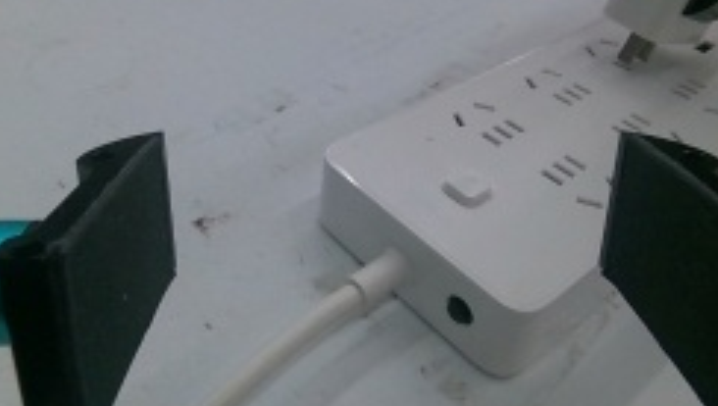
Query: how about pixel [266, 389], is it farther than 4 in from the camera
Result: Yep.
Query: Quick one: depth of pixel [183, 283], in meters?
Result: 0.203 m.
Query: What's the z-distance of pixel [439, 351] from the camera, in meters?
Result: 0.191 m.
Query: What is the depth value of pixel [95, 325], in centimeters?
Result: 7.6 cm.
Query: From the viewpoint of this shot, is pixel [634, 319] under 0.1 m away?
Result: Nope.
